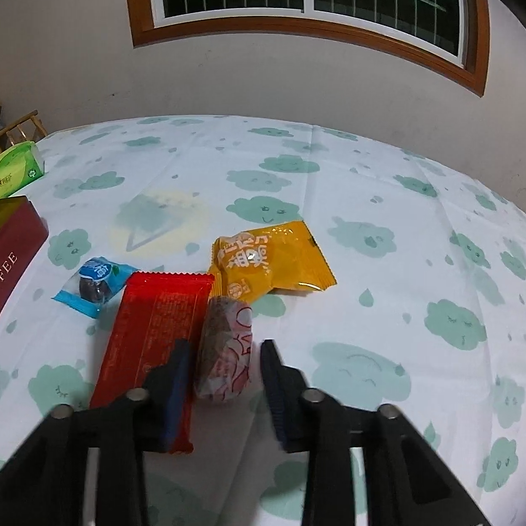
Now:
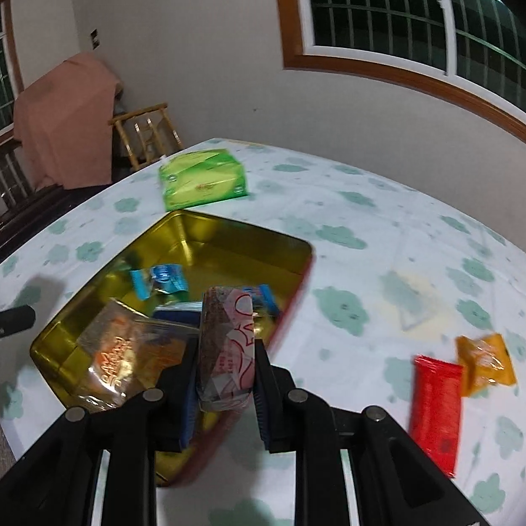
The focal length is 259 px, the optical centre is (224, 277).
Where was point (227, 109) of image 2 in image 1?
[89, 101]
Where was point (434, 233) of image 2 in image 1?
[228, 145]
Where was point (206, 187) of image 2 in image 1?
[5, 180]
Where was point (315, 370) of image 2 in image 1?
[27, 310]
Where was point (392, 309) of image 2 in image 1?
[121, 231]
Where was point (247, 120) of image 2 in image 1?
[108, 106]
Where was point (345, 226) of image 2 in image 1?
[112, 170]
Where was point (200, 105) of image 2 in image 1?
[65, 104]
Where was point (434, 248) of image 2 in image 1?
[218, 159]
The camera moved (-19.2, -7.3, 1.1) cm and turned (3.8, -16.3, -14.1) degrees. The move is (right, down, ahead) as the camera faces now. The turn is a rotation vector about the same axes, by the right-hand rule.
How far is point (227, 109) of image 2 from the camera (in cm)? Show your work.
Match in image 1: (89, 101)
Lens distortion: too large to triangulate
Depth by eye ~ 124.5 cm
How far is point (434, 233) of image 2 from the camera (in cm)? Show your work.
Match in image 1: (228, 145)
Lens distortion: too large to triangulate
Depth by eye ~ 30.1 cm
